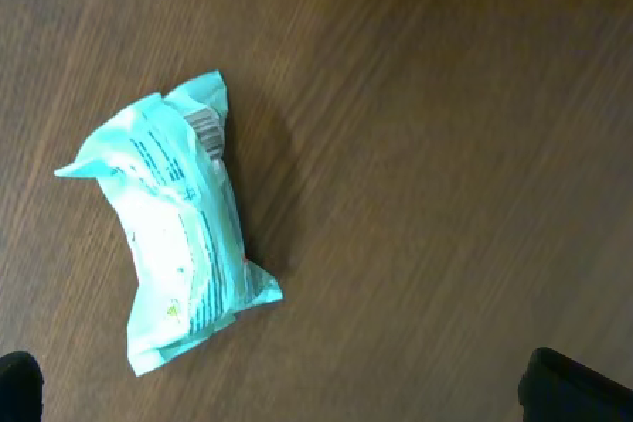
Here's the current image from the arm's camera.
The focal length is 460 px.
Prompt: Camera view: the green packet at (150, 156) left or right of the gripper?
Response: left

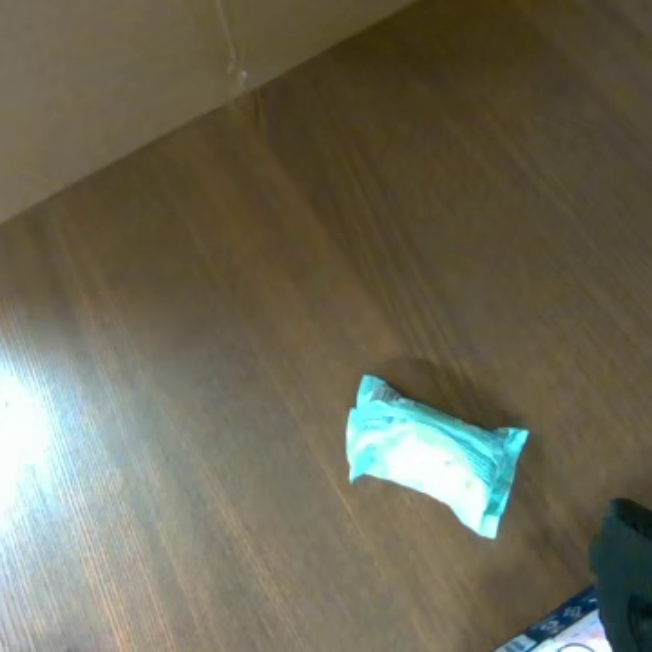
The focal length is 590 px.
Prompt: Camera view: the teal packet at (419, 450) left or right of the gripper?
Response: right

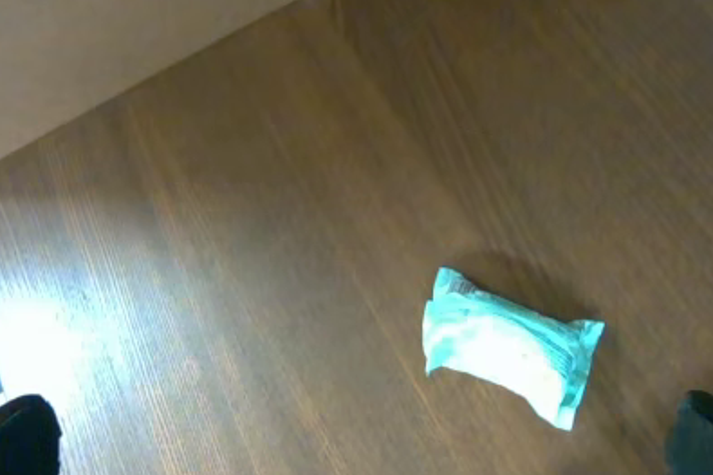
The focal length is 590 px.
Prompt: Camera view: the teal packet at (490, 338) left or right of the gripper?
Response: right

